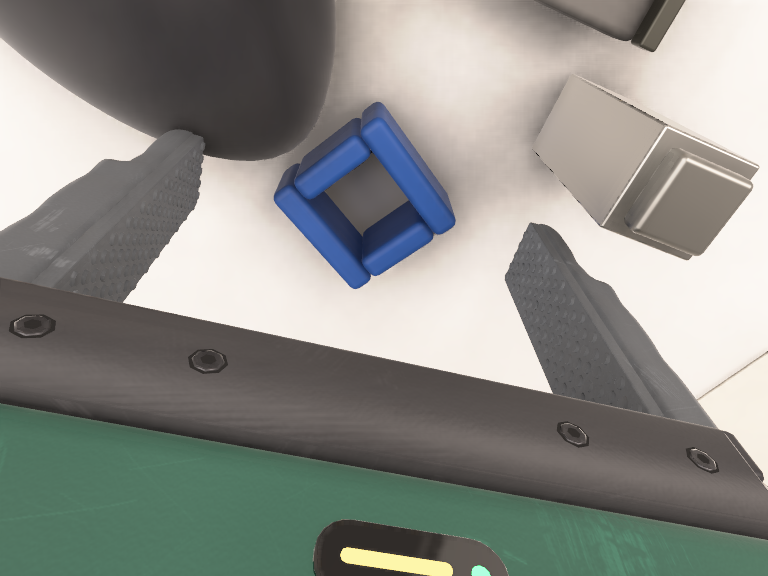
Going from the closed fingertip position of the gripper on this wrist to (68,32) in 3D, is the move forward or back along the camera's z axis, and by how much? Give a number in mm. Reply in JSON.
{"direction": "back", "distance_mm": 34}

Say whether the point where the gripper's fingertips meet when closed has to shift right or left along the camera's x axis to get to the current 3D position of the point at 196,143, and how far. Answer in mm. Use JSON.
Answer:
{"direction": "left", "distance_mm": 50}

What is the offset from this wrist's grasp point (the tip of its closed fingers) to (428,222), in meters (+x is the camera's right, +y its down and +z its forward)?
(0.023, 0.001, 0.016)

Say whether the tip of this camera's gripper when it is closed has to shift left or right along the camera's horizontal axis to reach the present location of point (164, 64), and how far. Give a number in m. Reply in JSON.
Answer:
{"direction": "left", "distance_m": 0.056}

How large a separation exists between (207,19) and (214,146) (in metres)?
0.04

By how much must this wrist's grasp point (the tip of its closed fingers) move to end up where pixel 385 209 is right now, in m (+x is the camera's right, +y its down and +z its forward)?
(0.007, -0.008, 0.045)

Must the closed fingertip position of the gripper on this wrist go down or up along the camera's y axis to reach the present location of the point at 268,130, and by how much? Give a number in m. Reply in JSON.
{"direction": "up", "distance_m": 0.023}

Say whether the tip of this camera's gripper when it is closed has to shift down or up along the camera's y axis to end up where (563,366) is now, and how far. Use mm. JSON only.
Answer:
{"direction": "down", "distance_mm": 46}

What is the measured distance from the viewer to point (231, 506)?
0.05 metres

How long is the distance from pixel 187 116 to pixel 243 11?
0.114ft

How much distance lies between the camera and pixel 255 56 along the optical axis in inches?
6.12

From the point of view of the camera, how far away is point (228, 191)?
223mm

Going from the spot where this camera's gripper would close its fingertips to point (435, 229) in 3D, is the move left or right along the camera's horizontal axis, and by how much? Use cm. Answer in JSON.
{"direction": "right", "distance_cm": 2.5}

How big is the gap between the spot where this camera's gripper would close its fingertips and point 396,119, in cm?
4.9

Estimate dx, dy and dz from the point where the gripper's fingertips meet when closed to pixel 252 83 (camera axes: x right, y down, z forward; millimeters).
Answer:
(-32, -34, -26)

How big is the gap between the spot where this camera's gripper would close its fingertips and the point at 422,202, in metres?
0.02

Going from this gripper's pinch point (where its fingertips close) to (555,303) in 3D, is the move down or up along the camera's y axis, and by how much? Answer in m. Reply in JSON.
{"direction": "down", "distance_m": 0.030}

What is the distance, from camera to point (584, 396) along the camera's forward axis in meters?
0.13

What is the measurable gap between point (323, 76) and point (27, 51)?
0.09m

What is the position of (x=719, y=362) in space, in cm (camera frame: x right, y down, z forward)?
(17.1, 3.8, 27.4)
